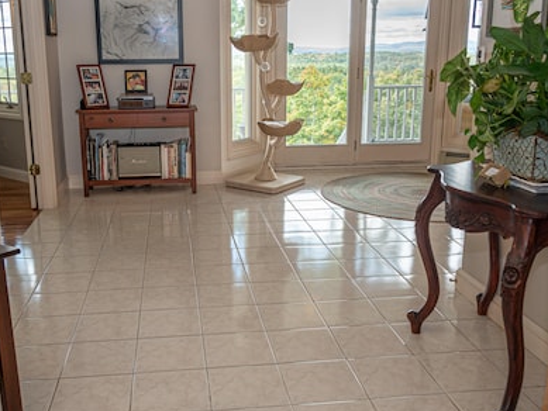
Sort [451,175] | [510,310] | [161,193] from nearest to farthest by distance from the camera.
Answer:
[510,310], [451,175], [161,193]

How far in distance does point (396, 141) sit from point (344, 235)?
258cm

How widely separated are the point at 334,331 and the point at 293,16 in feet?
12.9

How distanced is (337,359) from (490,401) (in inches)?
22.7

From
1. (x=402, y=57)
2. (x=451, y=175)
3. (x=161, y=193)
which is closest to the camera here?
(x=451, y=175)

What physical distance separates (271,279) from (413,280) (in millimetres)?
770

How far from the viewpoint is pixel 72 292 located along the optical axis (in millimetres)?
2966

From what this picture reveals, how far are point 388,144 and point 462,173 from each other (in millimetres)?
3991

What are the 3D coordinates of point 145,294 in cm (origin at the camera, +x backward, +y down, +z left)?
(-295, 46, 67)

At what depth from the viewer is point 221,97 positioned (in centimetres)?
522

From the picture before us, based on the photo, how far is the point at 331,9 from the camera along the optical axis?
5.73m

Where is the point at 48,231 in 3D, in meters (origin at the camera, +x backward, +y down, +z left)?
(-3.95, 0.18, 1.59)

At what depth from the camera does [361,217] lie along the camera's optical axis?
14.3 feet

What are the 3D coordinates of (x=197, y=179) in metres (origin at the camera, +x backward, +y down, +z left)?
(-5.39, -0.25, 0.73)

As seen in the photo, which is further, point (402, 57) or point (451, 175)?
point (402, 57)

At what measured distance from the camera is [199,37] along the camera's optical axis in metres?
5.07

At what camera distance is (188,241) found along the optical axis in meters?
3.79

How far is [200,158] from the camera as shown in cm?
536

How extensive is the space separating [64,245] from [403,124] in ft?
12.7

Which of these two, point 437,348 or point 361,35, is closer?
point 437,348

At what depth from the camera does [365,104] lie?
604 centimetres

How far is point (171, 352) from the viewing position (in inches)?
94.5

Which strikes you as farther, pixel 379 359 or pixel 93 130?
pixel 93 130
